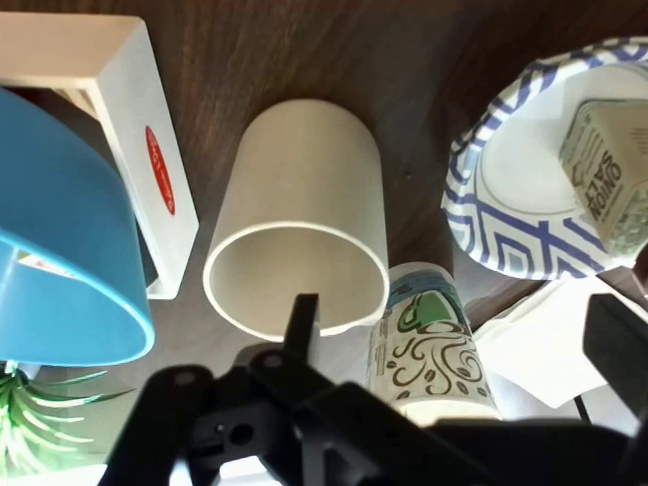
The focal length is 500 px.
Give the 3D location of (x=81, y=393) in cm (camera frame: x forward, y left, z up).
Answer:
(100.2, 47.0, -29.3)

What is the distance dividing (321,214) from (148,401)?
4.31 inches

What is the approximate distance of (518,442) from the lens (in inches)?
3.46

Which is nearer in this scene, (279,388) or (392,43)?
(279,388)

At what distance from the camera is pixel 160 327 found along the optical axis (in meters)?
0.411

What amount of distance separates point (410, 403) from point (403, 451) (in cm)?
19.0

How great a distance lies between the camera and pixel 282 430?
0.117 meters

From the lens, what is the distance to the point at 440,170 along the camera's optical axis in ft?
0.956

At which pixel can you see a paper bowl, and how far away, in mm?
(526, 183), 288 mm

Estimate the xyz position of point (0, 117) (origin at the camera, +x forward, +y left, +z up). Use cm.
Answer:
(17.4, 10.7, 4.2)

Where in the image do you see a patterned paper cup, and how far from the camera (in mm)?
(433, 345), 283 mm

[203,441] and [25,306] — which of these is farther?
[25,306]

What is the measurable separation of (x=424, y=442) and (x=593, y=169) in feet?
0.671

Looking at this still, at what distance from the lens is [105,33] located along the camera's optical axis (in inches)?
8.82

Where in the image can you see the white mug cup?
(308, 172)

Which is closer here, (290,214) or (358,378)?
(290,214)

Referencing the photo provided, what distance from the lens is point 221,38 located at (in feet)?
0.794

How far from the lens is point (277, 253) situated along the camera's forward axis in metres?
0.262

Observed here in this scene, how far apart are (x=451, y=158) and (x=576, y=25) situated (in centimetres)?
8.5

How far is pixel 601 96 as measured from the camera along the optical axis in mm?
246
